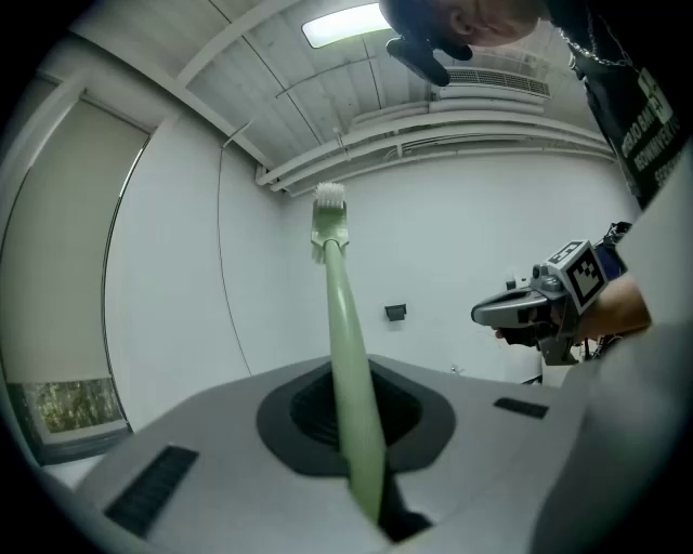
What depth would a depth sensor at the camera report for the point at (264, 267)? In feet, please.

~4.9 ft.

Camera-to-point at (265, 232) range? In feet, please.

~5.2 ft.

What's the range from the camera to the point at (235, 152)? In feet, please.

~4.0 ft.

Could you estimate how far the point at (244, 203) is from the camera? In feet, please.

~4.4 ft.

